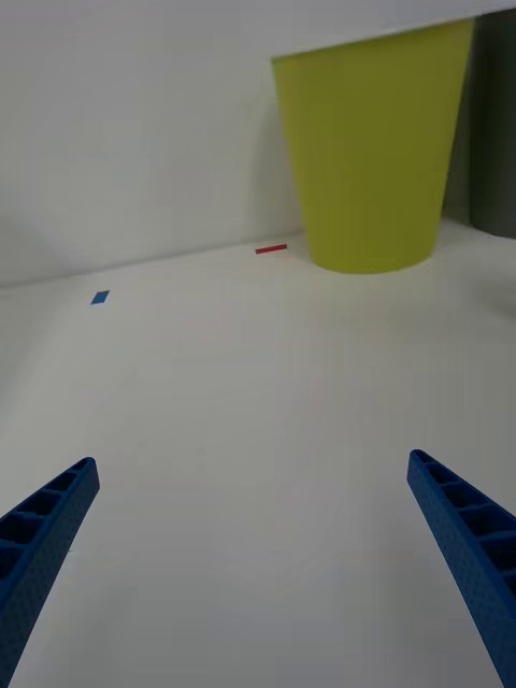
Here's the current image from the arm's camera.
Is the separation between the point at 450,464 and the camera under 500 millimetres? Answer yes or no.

yes

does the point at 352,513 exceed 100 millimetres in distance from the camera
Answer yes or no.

yes

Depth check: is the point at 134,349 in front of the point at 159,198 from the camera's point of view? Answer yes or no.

yes

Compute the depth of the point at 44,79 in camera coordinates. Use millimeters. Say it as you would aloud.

five hundred ten millimetres

